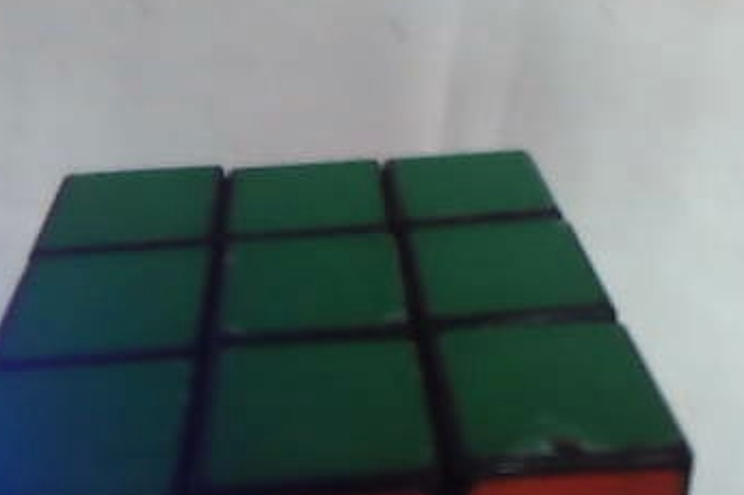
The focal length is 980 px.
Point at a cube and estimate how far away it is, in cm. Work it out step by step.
Location: (572, 446)
Edge pixels: (466, 486), (686, 469)
Size in the image = √((686 − 466)² + (486 − 469)²) = 221 px
True size ≈ 1.7 cm
Distance from the camera = focal length × true size ÷ size in the image = 980 × 1.7 ÷ 221 = 7.5 cm
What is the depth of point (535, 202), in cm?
10.9
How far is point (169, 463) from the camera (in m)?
0.075
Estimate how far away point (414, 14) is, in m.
0.175
